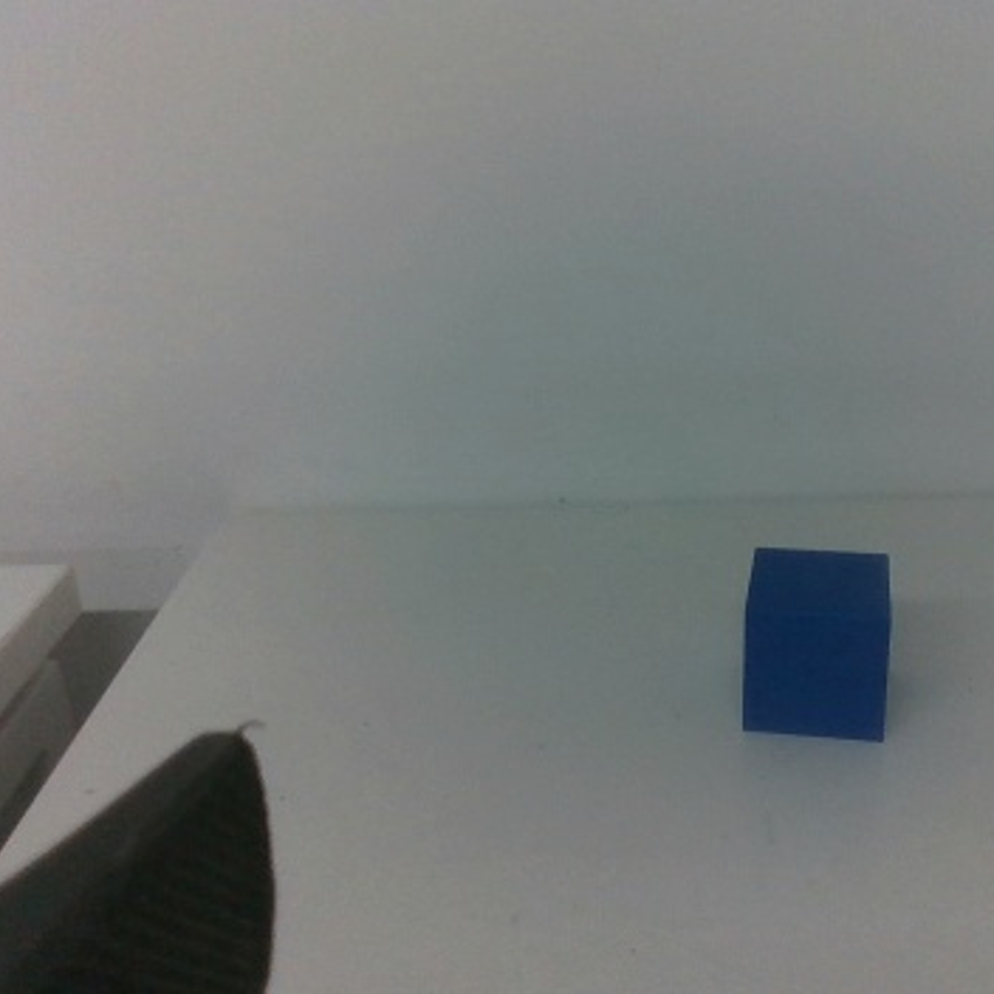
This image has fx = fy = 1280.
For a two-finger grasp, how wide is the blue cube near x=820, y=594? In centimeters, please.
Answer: Roughly 4.9 cm.
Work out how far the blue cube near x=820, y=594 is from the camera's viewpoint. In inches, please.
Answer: Roughly 18.0 in.
